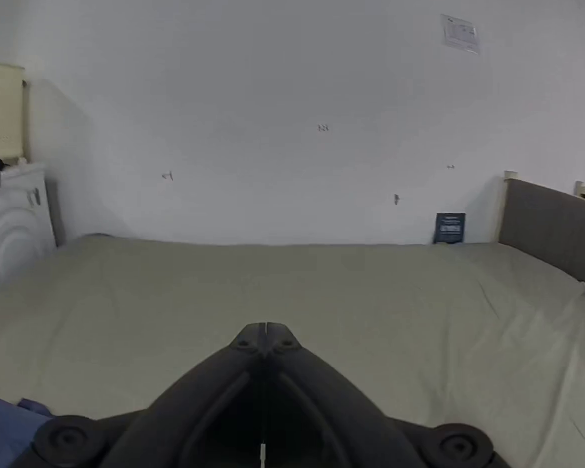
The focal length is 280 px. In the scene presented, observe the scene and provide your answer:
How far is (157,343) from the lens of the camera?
1.726ft

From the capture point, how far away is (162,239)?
3.825 ft

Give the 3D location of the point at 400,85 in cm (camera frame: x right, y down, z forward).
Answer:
(46.2, -60.6, 101.9)

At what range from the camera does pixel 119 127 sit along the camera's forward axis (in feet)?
3.266

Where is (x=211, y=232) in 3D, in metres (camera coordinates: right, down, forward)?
(-0.344, -0.006, 1.167)

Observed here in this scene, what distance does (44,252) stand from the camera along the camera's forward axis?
93.1 centimetres

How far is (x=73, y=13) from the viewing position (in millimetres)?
768

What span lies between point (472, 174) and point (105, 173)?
1.697m

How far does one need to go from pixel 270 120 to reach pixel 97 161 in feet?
2.609

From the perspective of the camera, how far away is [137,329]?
0.554 m

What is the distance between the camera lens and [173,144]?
1.040 m

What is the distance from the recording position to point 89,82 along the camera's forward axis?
35.80 inches

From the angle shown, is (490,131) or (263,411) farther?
(490,131)

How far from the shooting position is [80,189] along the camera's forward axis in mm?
1067

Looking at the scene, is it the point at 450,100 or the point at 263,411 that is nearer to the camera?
the point at 263,411

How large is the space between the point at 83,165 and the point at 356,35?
1.333 meters

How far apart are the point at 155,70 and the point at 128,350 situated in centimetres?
103.6

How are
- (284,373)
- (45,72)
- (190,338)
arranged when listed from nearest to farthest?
(284,373) → (190,338) → (45,72)

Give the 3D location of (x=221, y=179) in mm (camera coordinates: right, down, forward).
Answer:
(-287, -220, 1100)

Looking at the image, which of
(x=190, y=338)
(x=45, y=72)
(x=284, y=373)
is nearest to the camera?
(x=284, y=373)

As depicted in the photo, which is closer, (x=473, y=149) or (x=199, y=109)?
(x=199, y=109)

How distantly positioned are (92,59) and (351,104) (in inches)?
45.75

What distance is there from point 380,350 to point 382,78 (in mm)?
1004
